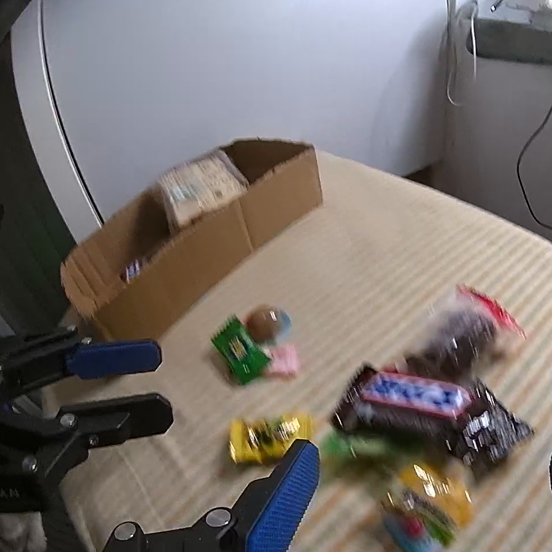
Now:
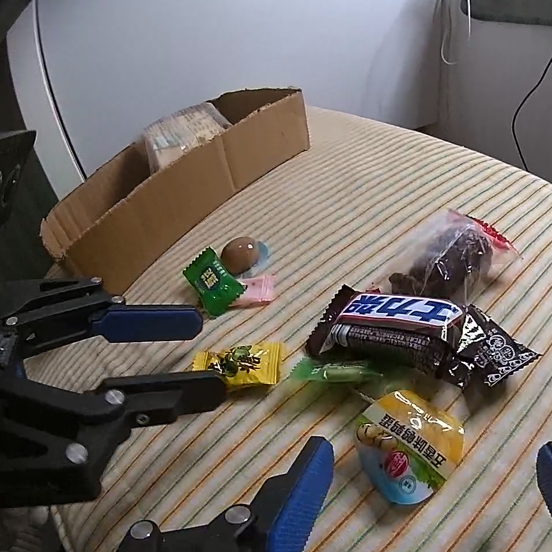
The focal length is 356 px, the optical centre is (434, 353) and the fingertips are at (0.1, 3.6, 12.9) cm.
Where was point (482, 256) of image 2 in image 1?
[488, 340]
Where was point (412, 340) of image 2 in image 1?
[427, 423]
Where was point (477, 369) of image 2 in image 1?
[482, 444]
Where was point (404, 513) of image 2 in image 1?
out of view
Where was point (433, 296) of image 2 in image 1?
[444, 378]
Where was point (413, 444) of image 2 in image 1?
[427, 509]
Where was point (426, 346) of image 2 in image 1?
[439, 429]
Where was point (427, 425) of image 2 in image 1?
[438, 492]
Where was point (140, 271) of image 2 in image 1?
[164, 330]
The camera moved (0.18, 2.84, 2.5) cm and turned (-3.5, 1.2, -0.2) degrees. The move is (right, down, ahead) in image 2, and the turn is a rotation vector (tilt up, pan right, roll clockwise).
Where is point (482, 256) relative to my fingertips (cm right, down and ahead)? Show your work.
In image 1: (488, 340)
Lens distortion: small
Corrected for the turn = (488, 340) rotated by (3.5, -1.2, 0.2) degrees = (481, 318)
Parallax in y = 318 - 256 = 62 px
Pixels from centre = 318 - 353 = -35 px
Depth = (focal length * move down - pixels from centre * move ahead) / parallax = (356 * 2.84 - (-35) * 2.5) / 62 = (1011.04 - (-87.5)) / 62 = 1098.54 / 62 = 17.7 cm
Right of the camera: about 2.5 cm
Down from the camera: about -5.0 cm
From the fingertips = (right, down, depth) - fingertips = (2.5, -5.0, 17.7) - (0.1, 3.6, 12.9) = (2.4, -8.6, 4.8) cm
Between the fingers? no
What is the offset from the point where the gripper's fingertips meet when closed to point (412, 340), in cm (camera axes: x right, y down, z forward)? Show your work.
In image 1: (427, 423)
Lens distortion: small
Corrected for the turn = (427, 423) rotated by (3.5, -1.2, 0.2) degrees = (419, 401)
Parallax in y = 401 - 340 = 61 px
Pixels from centre = 401 - 353 = 48 px
Depth = (focal length * move down - pixels from centre * move ahead) / parallax = (356 * 2.84 - 48 * 2.5) / 61 = (1011.04 - 120) / 61 = 891.04 / 61 = 14.6 cm
Right of the camera = (x - centre x) * depth / focal length = (412 - 434) * 14.6 / 356 = -0.9 cm
Down from the camera = (y - centre y) * depth / focal length = (340 - 353) * 14.6 / 356 = -0.5 cm
From the fingertips = (right, down, depth) - fingertips = (-0.9, -0.5, 14.6) - (0.1, 3.6, 12.9) = (-1.0, -4.1, 1.7) cm
Between the fingers? no
